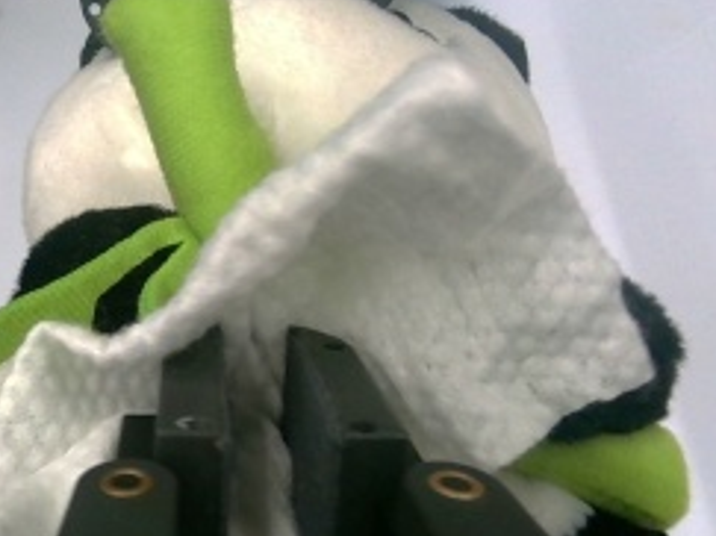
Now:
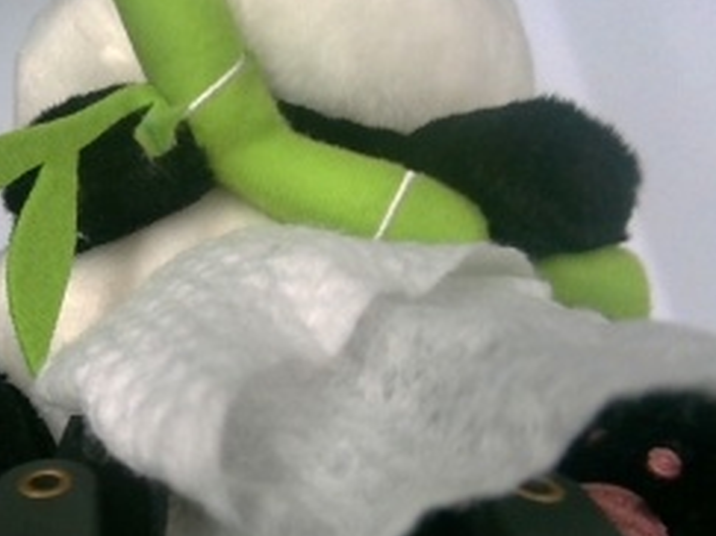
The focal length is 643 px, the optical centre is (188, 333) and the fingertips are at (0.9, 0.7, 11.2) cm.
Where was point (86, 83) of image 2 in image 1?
[105, 188]
